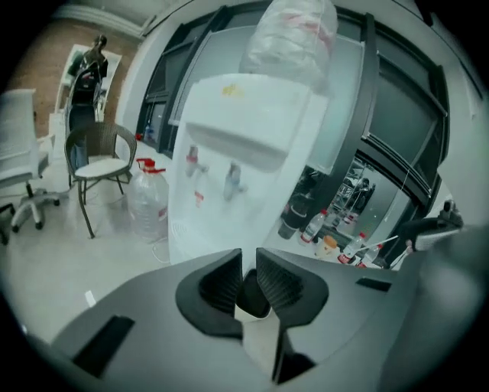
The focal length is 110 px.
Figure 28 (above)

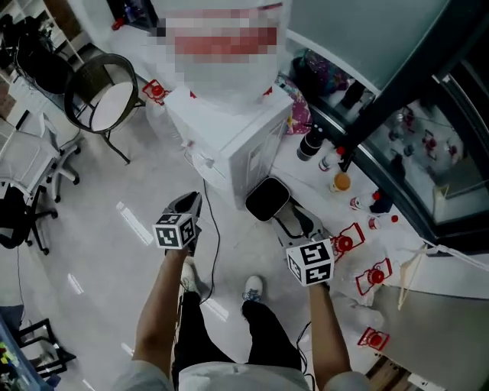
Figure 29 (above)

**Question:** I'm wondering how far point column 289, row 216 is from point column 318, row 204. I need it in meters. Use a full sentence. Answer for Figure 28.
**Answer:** The direct distance between point column 318, row 204 and point column 289, row 216 works out to 0.27 m.

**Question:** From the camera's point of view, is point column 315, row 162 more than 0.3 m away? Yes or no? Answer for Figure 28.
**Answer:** yes

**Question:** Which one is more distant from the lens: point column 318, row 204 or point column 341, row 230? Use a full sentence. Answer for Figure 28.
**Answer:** Between point column 318, row 204 and point column 341, row 230, the more distant from the lens is point column 341, row 230.

